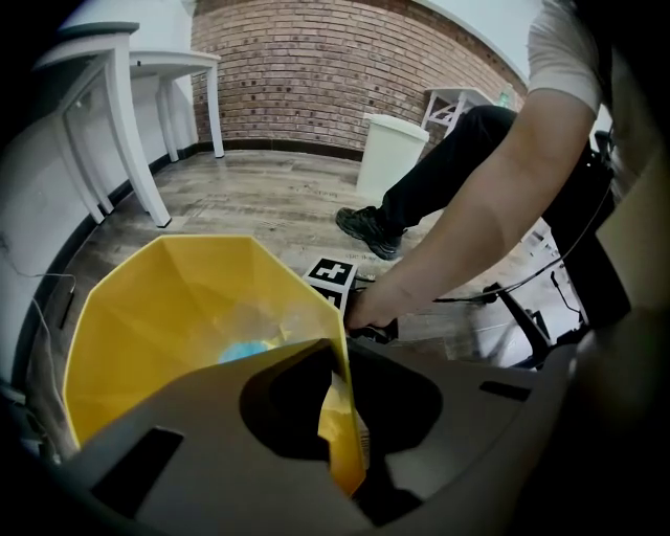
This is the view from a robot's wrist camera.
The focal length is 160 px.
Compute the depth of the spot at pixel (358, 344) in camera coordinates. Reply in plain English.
About 8.8 cm.
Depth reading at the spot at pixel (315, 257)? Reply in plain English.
49.4 cm.
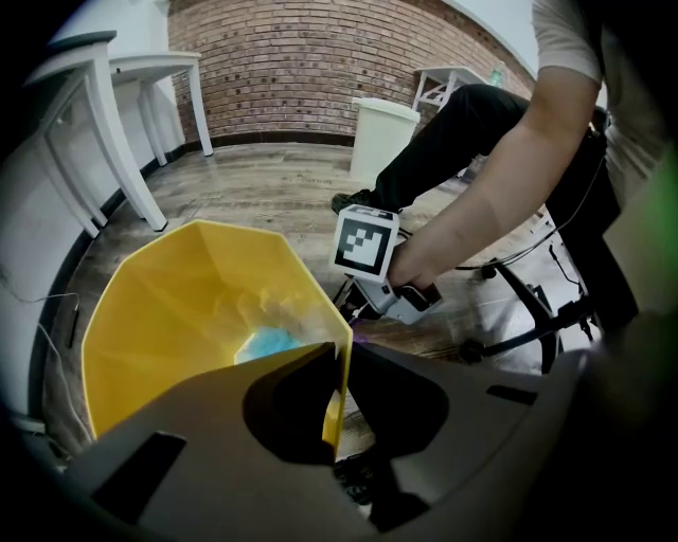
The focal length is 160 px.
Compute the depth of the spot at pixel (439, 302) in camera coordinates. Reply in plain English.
About 19.0 cm.
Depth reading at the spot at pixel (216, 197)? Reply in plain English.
58.8 cm.
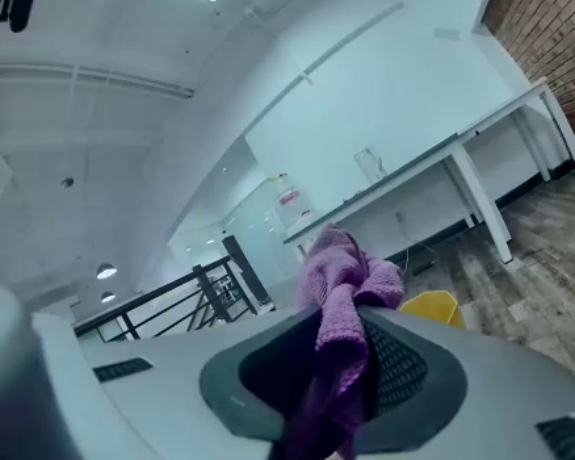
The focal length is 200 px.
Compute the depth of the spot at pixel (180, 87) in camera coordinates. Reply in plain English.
About 245.4 cm.
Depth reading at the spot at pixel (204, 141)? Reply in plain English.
266.8 cm.
